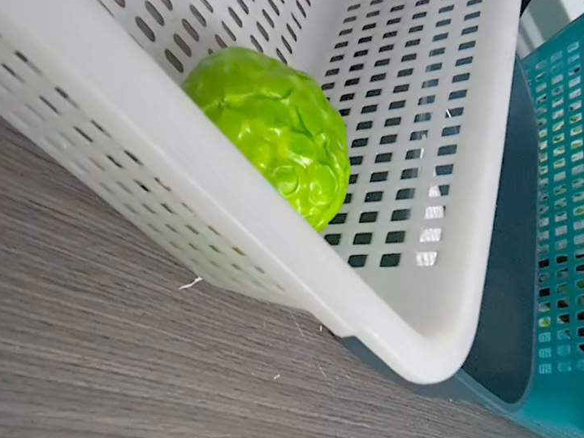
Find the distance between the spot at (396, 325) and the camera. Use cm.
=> 15 centimeters
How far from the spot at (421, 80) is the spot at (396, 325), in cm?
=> 15 centimeters
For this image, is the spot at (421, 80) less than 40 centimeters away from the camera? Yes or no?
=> yes
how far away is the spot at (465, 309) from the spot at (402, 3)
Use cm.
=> 19 centimeters
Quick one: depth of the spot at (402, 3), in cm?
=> 31 centimeters
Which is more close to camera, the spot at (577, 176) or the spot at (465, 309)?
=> the spot at (465, 309)
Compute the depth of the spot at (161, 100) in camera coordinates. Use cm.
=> 10 centimeters
